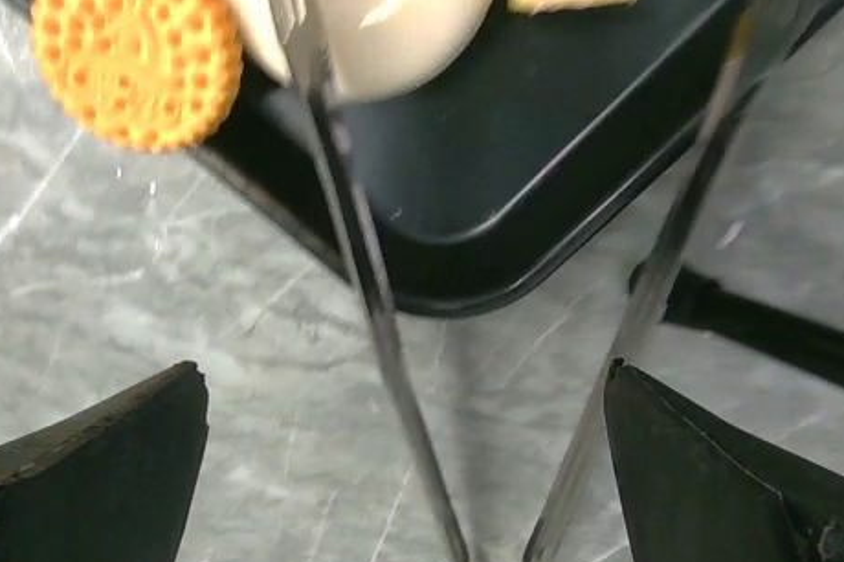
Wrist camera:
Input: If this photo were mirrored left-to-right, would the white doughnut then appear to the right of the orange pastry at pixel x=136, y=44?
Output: No
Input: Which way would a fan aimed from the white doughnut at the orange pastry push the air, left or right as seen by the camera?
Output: Left
